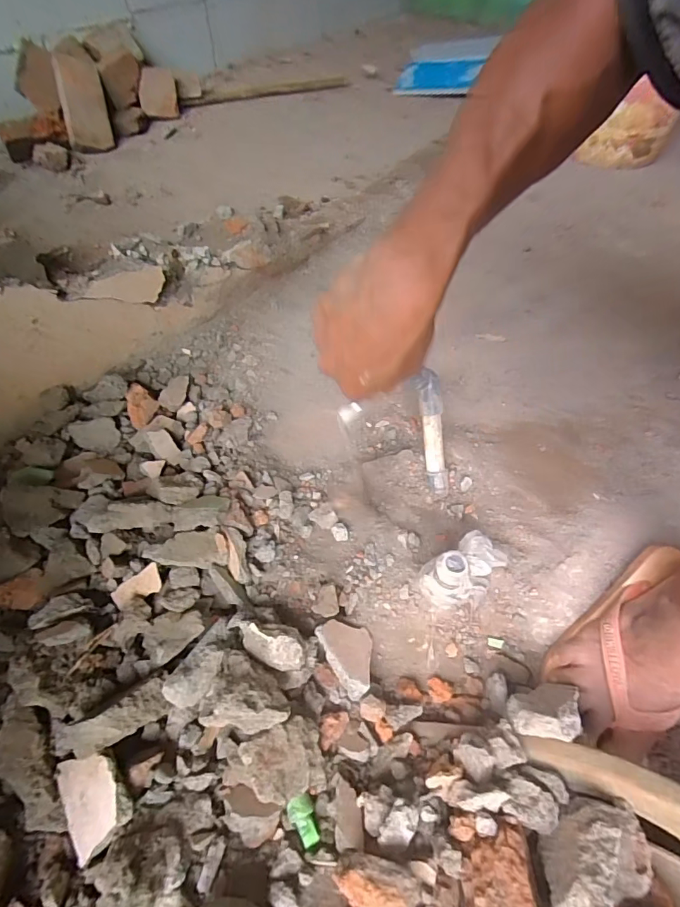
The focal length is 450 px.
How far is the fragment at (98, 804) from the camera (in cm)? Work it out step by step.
Edges: (61, 761), (86, 866)
Real size ≈ 8.4 cm
Size in pixels = √((86 − 61)² + (866 − 761)²) = 108 px
Distance from the camera = focal length × real size ÷ size in pixels = 450 × 8.4 ÷ 108 = 35.0 cm
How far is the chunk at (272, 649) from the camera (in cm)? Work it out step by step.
Edges: (242, 643), (305, 651)
Real size ≈ 5.9 cm
Size in pixels = √((305 − 242)² + (651 − 643)²) = 64 px
Distance from the camera = focal length × real size ÷ size in pixels = 450 × 5.9 ÷ 64 = 41.5 cm
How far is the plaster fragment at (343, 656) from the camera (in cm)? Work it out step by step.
Edges: (327, 621), (363, 697)
Real size ≈ 8.1 cm
Size in pixels = √((363 − 327)² + (697 − 621)²) = 84 px
Distance from the camera = focal length × real size ÷ size in pixels = 450 × 8.1 ÷ 84 = 43.4 cm
